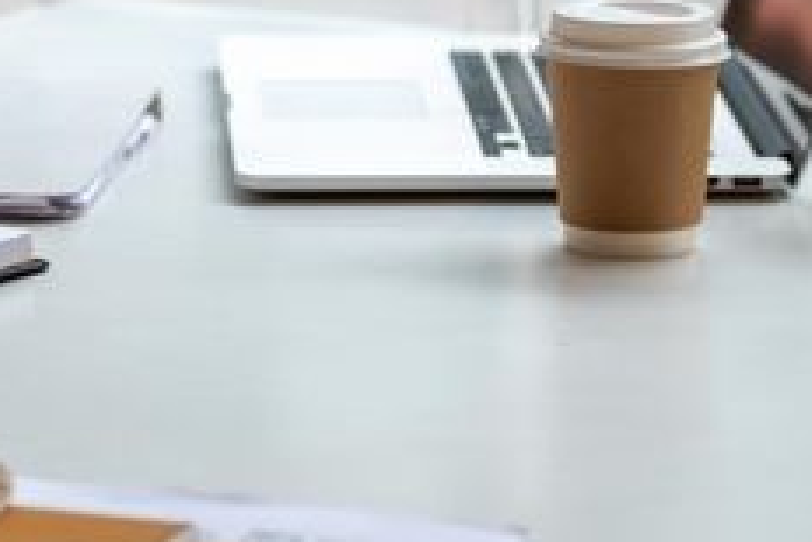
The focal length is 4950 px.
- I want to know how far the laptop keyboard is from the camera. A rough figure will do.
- Around 2.4 meters
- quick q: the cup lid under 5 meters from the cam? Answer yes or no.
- Yes
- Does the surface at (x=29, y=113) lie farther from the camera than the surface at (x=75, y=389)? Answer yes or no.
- Yes
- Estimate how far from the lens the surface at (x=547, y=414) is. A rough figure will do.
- Around 1.9 meters
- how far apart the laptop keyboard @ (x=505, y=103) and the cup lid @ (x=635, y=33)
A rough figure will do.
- Around 0.3 meters
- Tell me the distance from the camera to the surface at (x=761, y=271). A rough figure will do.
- Around 2.1 meters
